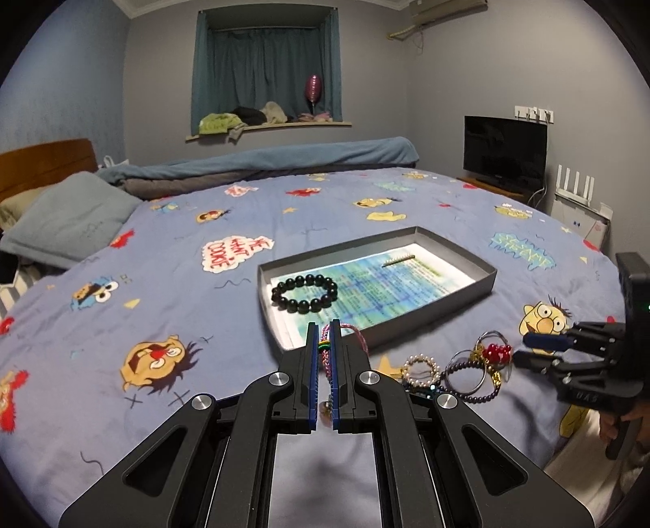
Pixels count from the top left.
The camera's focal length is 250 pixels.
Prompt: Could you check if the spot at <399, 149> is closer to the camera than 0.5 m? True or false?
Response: false

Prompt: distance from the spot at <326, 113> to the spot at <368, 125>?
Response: roughly 0.5 m

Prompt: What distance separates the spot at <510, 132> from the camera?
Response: roughly 1.1 m

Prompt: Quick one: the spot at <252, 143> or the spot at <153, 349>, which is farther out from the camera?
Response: the spot at <252, 143>

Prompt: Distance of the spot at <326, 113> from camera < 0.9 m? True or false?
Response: false

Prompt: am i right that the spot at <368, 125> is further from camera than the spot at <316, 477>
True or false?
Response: true

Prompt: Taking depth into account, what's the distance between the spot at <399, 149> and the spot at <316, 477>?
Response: roughly 1.5 m

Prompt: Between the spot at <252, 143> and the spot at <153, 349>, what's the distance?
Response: roughly 2.3 m

